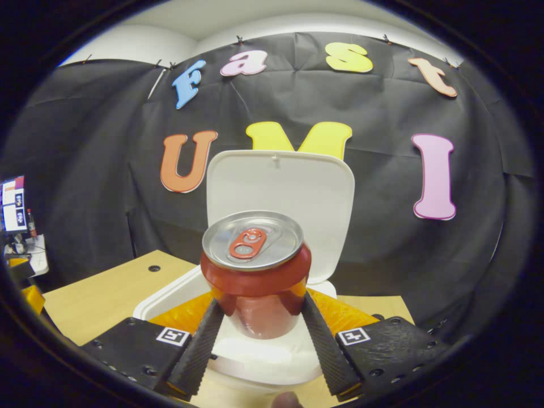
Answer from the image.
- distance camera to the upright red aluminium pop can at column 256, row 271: 7.9 cm.
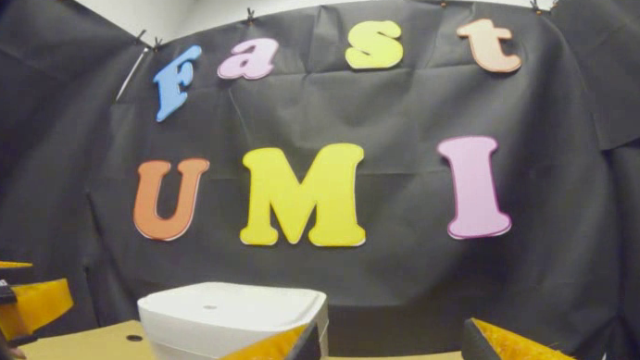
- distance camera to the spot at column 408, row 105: 80.8 cm.
